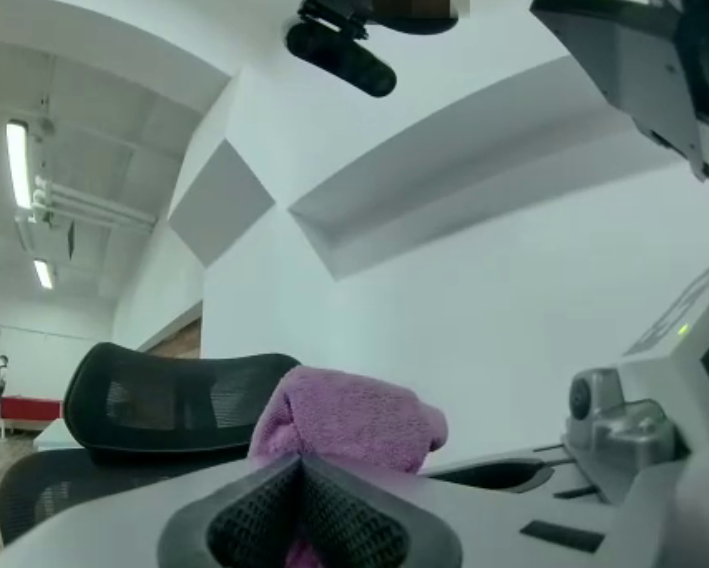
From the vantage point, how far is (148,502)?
3.9cm

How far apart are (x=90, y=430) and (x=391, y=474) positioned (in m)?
0.280

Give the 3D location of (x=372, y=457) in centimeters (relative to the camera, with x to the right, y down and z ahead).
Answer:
(1.2, 7.9, 10.0)

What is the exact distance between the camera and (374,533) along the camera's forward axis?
5.4 centimetres

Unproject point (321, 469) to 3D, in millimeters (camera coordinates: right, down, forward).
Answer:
(-10, 71, 80)

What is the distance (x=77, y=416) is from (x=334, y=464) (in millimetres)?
266

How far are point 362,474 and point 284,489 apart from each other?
3.2 cm

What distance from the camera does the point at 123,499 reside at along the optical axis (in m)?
0.035

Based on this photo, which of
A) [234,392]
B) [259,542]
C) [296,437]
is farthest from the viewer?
[234,392]

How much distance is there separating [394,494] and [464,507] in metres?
0.022

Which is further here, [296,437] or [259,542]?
[296,437]

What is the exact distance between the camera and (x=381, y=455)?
0.101 metres

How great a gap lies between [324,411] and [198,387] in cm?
24.9

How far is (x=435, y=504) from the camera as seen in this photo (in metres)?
0.057

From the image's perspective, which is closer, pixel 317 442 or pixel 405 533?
pixel 405 533

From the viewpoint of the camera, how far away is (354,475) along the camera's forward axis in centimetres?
7.7

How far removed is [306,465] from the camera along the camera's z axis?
0.083 metres

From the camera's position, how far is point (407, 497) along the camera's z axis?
6.1 cm

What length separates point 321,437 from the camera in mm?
99

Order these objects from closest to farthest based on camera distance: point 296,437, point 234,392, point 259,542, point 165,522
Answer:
1. point 165,522
2. point 259,542
3. point 296,437
4. point 234,392

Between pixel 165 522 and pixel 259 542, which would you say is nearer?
pixel 165 522

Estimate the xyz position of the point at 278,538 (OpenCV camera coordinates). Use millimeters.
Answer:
(-26, 102, 66)
